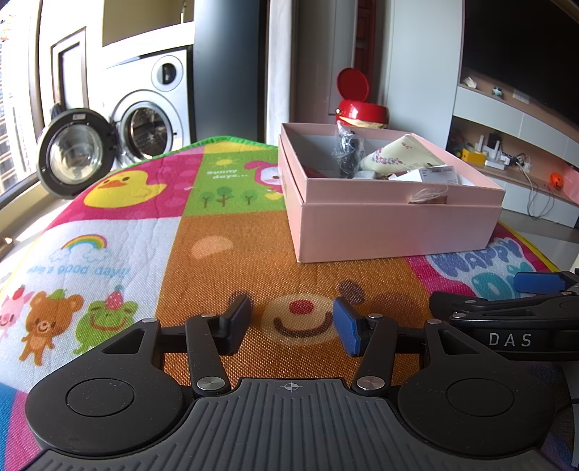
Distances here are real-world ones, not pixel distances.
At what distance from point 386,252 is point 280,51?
1087mm

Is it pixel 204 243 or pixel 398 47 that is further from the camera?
pixel 398 47

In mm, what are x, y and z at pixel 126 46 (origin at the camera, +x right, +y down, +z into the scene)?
(-864, -1018, 964)

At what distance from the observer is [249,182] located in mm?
333

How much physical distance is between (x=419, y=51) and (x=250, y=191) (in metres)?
1.540

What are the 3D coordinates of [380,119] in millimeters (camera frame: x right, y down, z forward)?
(406, -527, 1075)

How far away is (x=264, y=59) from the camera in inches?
38.78

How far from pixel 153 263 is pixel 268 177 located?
19.5 centimetres

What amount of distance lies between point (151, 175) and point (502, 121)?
1.978m

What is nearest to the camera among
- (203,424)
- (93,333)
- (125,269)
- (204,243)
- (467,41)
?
(203,424)

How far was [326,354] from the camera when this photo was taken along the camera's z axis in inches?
5.63

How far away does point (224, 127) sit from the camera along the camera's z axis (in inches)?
46.21

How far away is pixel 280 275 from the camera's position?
0.198 metres

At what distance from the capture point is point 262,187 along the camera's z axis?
32.0 cm

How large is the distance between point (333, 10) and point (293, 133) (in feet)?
3.936

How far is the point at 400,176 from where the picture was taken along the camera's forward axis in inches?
10.14

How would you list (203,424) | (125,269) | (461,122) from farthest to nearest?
(461,122) → (125,269) → (203,424)

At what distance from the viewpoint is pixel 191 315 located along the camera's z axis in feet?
0.532

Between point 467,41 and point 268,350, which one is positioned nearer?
point 268,350

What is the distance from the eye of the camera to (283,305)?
0.568 feet

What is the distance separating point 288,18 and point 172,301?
1173 mm

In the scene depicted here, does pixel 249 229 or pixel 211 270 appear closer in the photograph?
pixel 211 270

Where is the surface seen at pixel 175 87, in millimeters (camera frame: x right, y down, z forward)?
(-540, -713, 1060)
